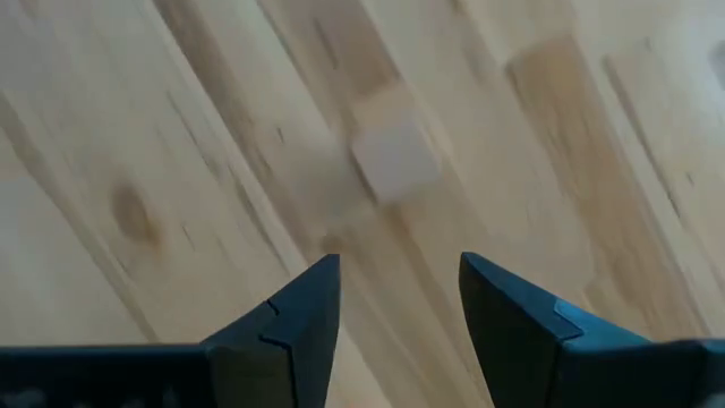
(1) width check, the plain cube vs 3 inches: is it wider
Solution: No
